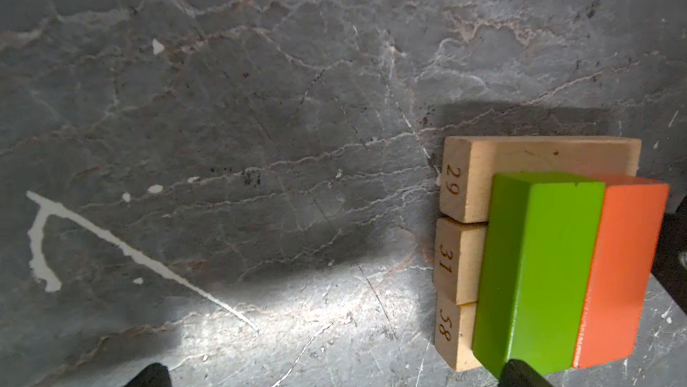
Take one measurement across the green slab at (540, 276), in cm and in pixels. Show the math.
Physical span ~ 3.3 cm
Opposite edges: (482, 268), (587, 284)
Span in the image = sqrt((587 - 482)**2 + (284 - 268)**2) = 106 px
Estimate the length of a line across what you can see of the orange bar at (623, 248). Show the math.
Physical span ~ 6.1 cm
Opposite edges: (611, 361), (631, 177)
Span in the image = sqrt((631 - 611)**2 + (361 - 177)**2) = 185 px
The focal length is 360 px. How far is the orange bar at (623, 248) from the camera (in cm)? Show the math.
Distance from the camera = focal length * physical span / span in the image = 360 * 6.1 / 185 = 11.9 cm
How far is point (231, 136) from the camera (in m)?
0.100
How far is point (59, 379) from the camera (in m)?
0.099
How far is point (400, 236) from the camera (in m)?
0.123
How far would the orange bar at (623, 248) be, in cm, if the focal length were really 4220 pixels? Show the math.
Distance from the camera = focal length * physical span / span in the image = 4220 * 6.1 / 185 = 139.1 cm
